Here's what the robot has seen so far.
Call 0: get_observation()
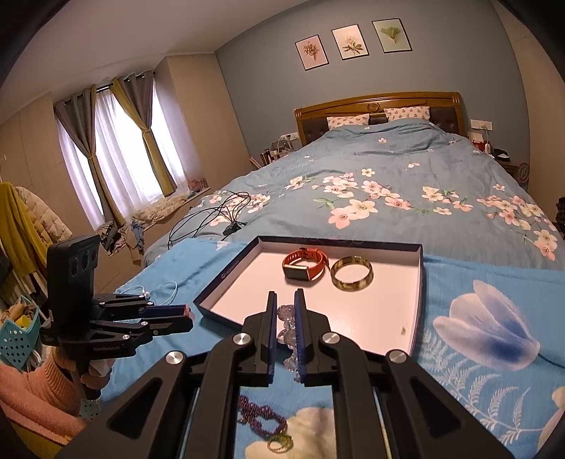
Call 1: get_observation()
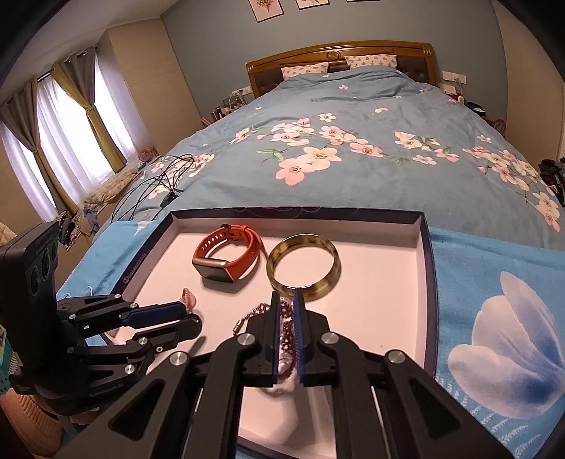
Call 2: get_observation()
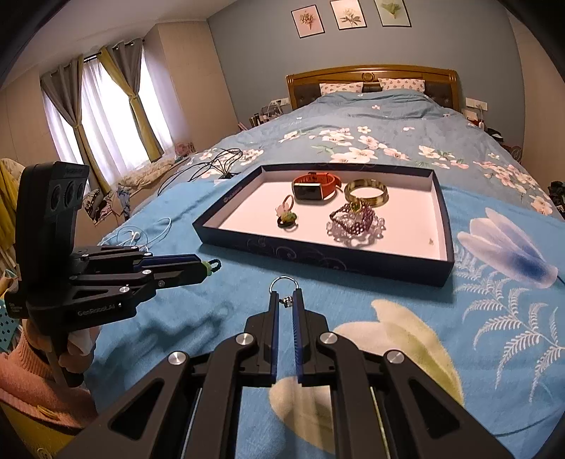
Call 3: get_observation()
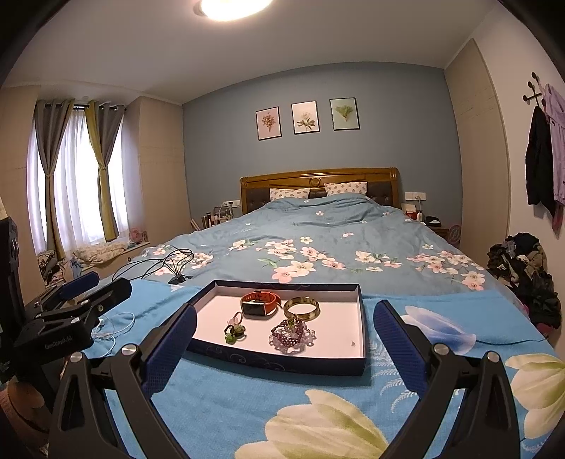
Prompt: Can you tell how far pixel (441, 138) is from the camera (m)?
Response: About 1.75 m.

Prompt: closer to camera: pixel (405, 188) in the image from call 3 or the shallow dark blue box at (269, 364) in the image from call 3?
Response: The shallow dark blue box at (269, 364) in the image from call 3.

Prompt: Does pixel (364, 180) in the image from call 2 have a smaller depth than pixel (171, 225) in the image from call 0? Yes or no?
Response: Yes.

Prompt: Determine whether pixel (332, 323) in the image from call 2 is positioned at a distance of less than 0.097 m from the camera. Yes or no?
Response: No.

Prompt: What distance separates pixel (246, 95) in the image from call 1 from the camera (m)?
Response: About 1.98 m.

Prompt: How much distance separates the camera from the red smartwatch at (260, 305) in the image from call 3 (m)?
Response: About 0.35 m.

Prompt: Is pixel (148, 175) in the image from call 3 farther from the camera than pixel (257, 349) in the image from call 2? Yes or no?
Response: Yes.

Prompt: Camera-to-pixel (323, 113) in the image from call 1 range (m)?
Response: About 0.70 m.

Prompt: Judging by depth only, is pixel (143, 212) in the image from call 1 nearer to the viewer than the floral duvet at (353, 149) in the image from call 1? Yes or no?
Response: No.

